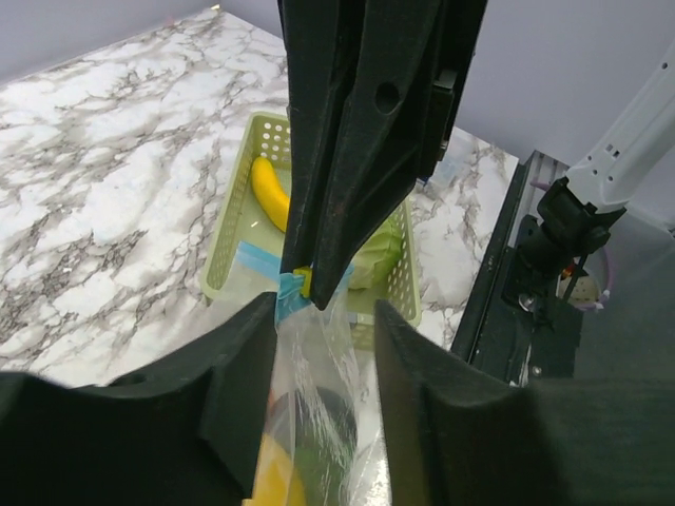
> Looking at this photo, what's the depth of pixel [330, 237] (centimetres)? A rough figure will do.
15
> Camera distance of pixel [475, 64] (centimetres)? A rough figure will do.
76
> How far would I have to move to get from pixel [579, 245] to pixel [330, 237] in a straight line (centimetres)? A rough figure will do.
47
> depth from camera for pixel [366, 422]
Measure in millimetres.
405
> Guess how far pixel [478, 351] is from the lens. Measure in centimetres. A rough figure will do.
49
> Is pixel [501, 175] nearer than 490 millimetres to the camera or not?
no
